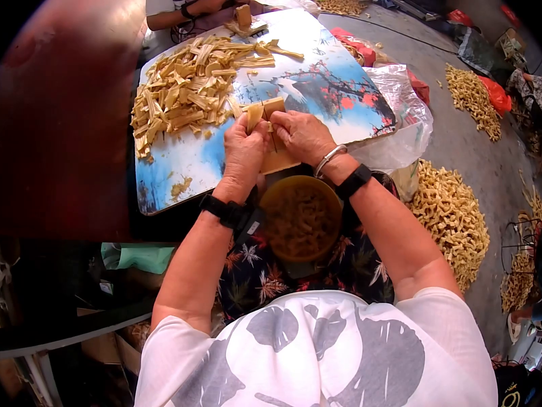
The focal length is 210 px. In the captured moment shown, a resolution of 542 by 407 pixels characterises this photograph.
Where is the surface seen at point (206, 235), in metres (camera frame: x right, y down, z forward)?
(-0.088, 0.042, 0.272)

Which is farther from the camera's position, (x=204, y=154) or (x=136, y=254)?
(x=136, y=254)

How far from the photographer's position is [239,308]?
390 mm

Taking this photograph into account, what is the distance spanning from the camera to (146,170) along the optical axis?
0.415 meters

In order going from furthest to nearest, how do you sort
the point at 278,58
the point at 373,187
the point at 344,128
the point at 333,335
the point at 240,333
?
1. the point at 278,58
2. the point at 344,128
3. the point at 373,187
4. the point at 240,333
5. the point at 333,335

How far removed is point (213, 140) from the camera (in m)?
0.404

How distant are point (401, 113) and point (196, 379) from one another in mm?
821

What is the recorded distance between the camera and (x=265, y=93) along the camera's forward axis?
41.0 centimetres

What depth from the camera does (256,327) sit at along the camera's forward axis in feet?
0.784

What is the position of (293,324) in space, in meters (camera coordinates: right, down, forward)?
(0.029, 0.154, 0.235)

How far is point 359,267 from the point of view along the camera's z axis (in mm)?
408

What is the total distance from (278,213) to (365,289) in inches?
14.44

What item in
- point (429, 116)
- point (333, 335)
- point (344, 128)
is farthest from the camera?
point (429, 116)

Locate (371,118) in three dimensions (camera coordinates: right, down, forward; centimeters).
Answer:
(20.7, -18.1, 37.4)

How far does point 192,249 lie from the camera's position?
26.2cm

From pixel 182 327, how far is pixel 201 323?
4.8 centimetres

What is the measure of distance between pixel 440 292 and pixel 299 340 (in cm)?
18.0

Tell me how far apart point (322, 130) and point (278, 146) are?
0.091 meters

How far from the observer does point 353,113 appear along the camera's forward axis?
0.380 m

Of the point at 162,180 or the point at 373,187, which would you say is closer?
the point at 373,187

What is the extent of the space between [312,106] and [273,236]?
0.410 meters

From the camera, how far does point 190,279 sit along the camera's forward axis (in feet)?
0.832
